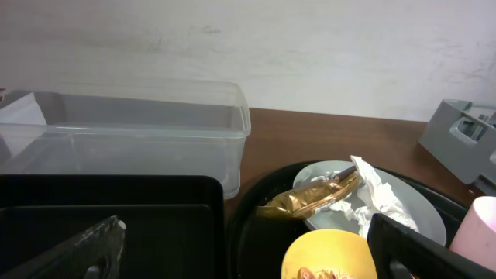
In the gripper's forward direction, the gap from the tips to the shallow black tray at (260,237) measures 6 inches.
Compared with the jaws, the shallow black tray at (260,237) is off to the right.
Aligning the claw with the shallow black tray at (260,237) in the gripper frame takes 1 inch to the right and 6 inches down.
